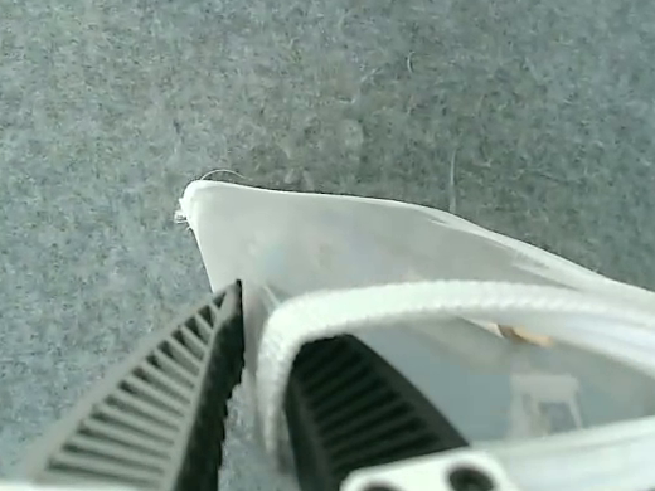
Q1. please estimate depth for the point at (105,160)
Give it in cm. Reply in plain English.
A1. The point at (105,160) appears at a camera distance of 28.3 cm.

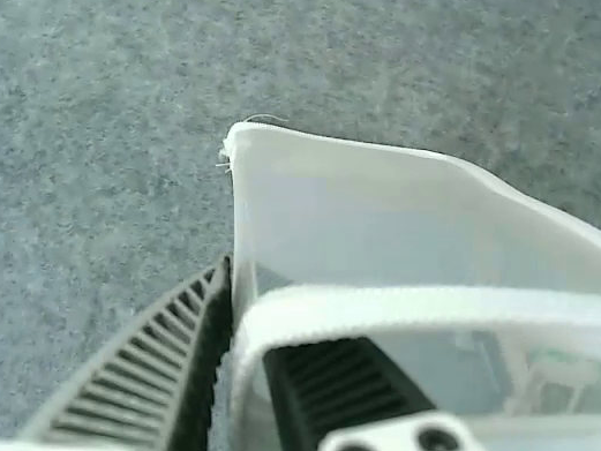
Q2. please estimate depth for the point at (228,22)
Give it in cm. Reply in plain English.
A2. The point at (228,22) appears at a camera distance of 28.4 cm.

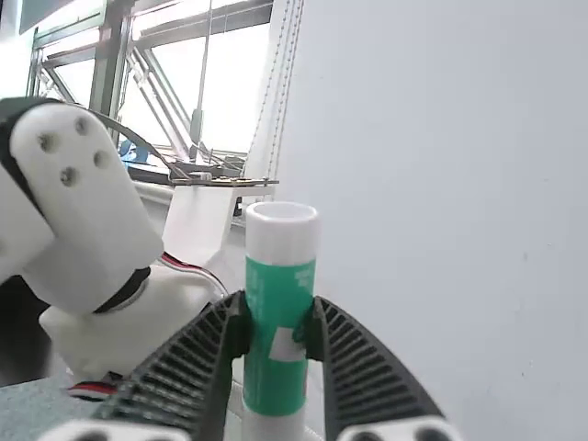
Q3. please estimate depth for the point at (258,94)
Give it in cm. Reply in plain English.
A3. The point at (258,94) appears at a camera distance of 67.8 cm.

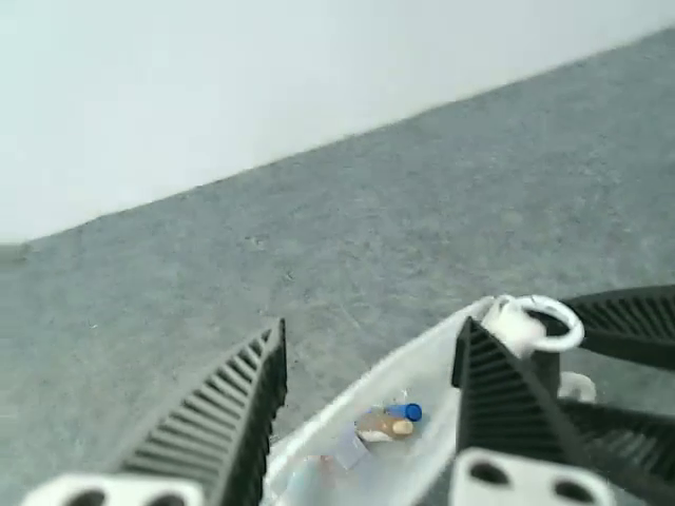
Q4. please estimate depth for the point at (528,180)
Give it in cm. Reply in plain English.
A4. The point at (528,180) appears at a camera distance of 44.3 cm.

